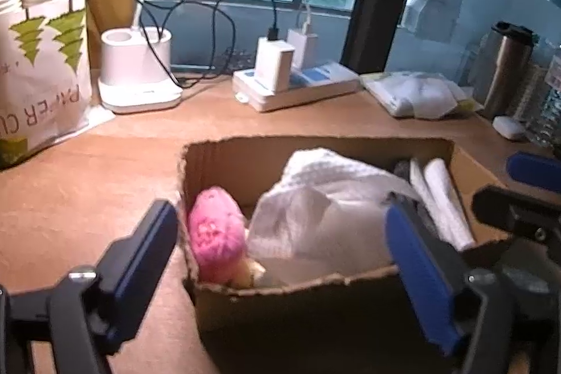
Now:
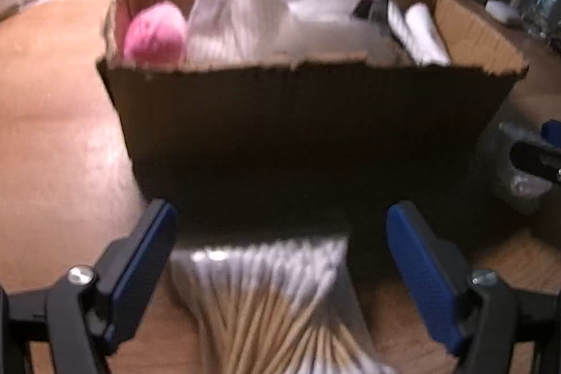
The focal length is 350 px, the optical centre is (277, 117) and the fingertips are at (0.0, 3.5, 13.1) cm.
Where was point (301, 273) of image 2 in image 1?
out of view
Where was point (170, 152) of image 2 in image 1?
[234, 324]
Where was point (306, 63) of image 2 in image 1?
[356, 280]
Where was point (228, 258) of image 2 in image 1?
out of view
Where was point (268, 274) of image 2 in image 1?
out of view
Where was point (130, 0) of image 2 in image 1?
[187, 187]
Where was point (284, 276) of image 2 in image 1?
out of view
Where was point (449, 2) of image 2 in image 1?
[463, 155]
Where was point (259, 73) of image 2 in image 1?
[319, 287]
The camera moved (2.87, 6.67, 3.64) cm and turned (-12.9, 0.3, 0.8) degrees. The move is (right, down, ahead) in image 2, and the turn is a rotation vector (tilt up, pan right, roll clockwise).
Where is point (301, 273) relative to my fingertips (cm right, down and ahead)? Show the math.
Same point in image 1: out of view, so can't triangulate
Depth ~ 11.7 cm
Right of the camera ~ 0.8 cm
Down from the camera ~ 5.7 cm
Offset = (right, down, depth) - fingertips = (0.8, 5.7, 11.7) - (0.0, 3.5, 13.1) = (0.8, 2.2, -1.4) cm
If I closed now, would that point be between the fingertips? maybe
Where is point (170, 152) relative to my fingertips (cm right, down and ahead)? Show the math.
Same point in image 1: (234, 324)
Lens distortion: too large to triangulate
Depth ~ 17.4 cm
Right of the camera ~ -5.5 cm
Down from the camera ~ 1.9 cm
Offset = (right, down, depth) - fingertips = (-5.5, 1.9, 17.4) - (0.0, 3.5, 13.1) = (-5.5, -1.6, 4.3) cm
If I closed now, would that point be between the fingertips? no
